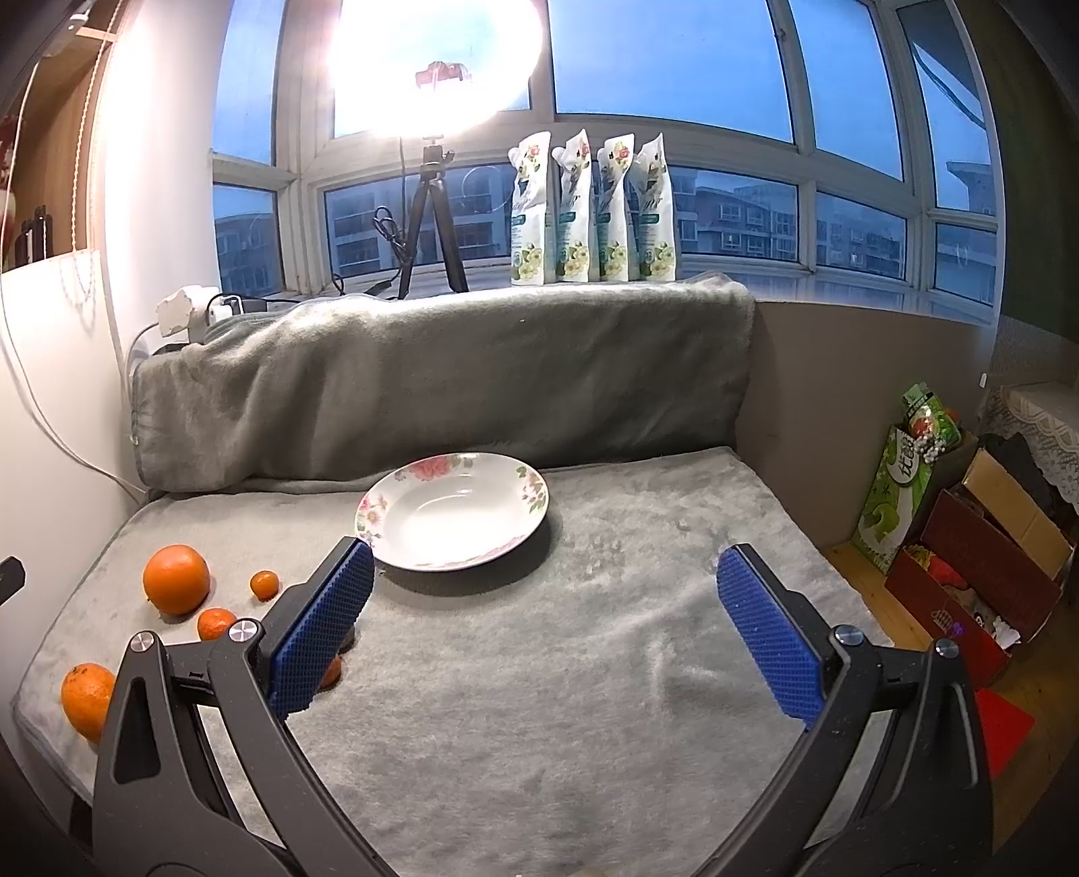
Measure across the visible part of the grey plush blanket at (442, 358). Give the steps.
Actual size ≈ 16.7 cm
Edge pixels: (438, 297), (449, 451)
Size in pixels = √((449 − 438)² + (451 − 297)²) = 154 px
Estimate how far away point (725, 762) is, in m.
0.155
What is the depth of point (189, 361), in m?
0.370
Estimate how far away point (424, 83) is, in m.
0.380
